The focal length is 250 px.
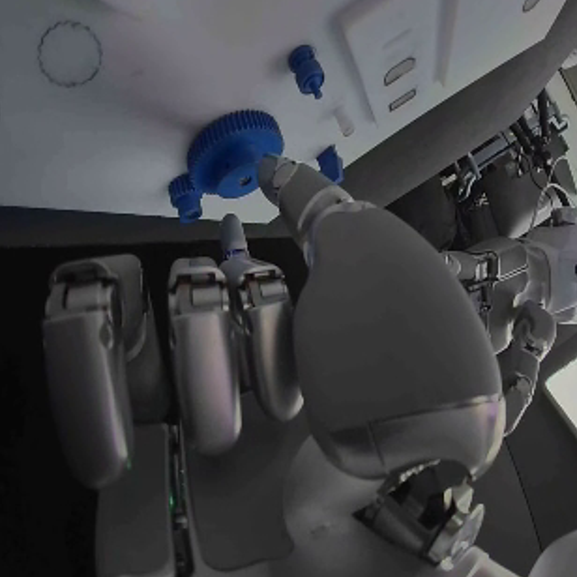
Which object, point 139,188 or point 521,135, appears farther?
point 521,135

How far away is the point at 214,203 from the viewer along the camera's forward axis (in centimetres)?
20.0

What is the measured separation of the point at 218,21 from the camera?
0.216 feet

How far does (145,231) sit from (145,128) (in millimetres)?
100

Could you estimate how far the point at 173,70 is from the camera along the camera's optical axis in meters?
0.077

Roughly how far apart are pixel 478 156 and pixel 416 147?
117.1cm

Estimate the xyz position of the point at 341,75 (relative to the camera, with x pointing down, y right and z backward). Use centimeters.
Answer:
(-9.6, 3.0, -12.0)

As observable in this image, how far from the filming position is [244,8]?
2.55 inches

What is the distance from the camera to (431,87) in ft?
0.492

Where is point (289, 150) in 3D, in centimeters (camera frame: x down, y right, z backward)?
(-8.2, 0.0, -17.6)

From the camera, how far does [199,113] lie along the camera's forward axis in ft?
0.345

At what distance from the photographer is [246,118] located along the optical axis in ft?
0.386

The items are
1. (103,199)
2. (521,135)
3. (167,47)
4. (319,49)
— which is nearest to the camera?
(167,47)

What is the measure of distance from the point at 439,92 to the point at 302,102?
0.436 feet

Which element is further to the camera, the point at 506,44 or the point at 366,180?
the point at 366,180

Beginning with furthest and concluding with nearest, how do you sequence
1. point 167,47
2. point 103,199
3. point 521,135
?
1. point 521,135
2. point 103,199
3. point 167,47

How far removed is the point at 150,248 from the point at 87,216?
7.4 cm

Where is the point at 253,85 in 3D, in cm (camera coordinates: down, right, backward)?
(-7.7, -1.8, -10.4)

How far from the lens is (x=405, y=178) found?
437mm

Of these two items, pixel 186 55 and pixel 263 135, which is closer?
pixel 186 55

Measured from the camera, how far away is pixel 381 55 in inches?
4.10

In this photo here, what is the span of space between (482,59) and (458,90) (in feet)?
0.142

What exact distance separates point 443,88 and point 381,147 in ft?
0.311
